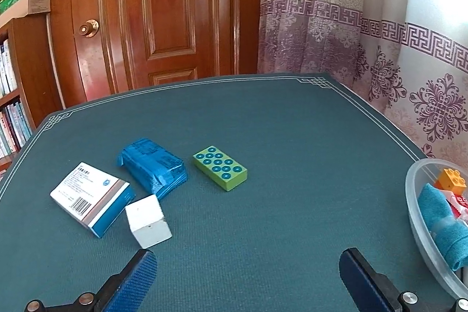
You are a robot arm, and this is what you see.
Assuming the white cube located at column 147, row 222 and the green studded brick located at column 212, row 161 were identical in real size, which would cover fewer pixels, the green studded brick located at column 212, row 161 or the white cube located at column 147, row 222? -> the green studded brick
Is a right pan the correct fix for the blue foil packet located at column 157, row 170 being off-centre? -> no
